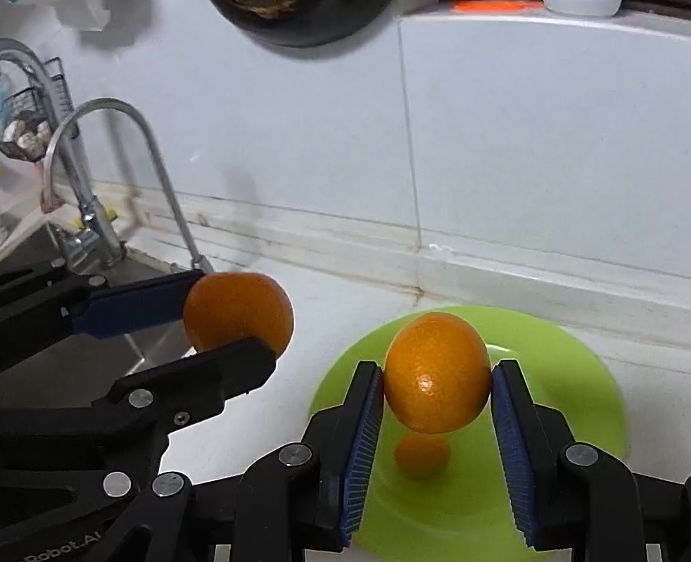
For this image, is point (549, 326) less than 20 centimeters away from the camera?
No
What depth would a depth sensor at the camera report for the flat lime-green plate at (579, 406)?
25.8 centimeters
